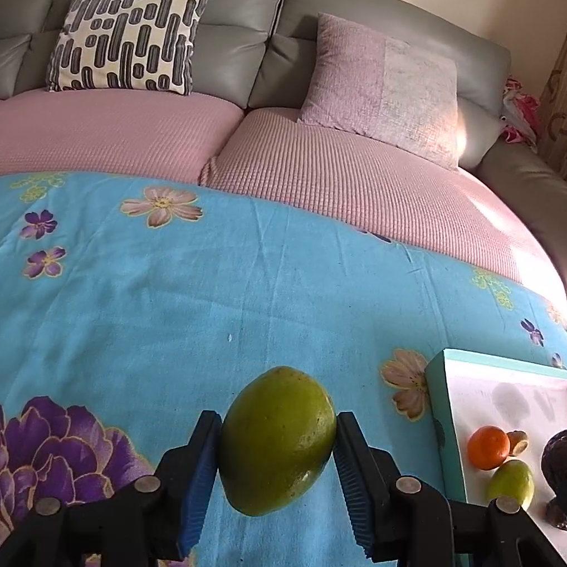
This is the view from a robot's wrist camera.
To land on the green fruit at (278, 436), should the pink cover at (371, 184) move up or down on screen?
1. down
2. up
1
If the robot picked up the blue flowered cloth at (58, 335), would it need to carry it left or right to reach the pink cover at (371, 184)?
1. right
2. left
1
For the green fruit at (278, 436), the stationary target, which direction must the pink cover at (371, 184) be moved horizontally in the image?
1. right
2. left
2
